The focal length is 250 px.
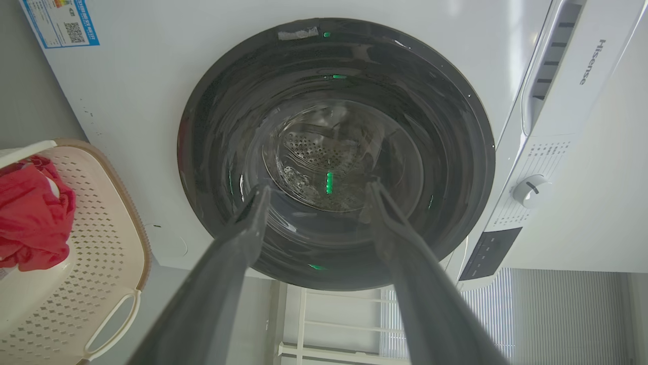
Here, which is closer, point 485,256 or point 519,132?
point 519,132

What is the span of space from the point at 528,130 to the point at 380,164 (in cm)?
23.6

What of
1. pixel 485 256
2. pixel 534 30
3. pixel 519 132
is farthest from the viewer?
pixel 485 256

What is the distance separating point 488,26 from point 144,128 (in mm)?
546

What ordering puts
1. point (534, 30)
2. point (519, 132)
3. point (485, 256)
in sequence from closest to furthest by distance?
point (534, 30), point (519, 132), point (485, 256)

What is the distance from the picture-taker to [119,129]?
439 mm

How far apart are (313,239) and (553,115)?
1.521 ft

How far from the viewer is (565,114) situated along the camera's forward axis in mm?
364

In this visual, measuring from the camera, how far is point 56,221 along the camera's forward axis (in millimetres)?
352

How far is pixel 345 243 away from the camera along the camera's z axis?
0.51m

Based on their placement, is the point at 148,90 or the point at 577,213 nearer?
the point at 148,90

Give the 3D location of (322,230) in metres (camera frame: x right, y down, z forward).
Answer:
(-0.001, 0.119, 0.529)

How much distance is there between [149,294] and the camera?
0.63 m

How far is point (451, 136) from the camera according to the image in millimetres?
350

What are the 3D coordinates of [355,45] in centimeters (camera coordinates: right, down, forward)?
(3.9, -15.7, 30.0)

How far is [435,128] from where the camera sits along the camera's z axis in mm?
349

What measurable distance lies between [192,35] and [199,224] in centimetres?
37.3

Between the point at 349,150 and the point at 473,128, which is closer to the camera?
the point at 473,128

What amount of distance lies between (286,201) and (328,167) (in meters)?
0.12

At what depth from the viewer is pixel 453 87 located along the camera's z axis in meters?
0.31

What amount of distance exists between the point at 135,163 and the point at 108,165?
0.360 ft

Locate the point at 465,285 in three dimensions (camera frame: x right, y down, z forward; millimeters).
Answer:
(351, 273, 599)

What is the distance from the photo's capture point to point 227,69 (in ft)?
1.06
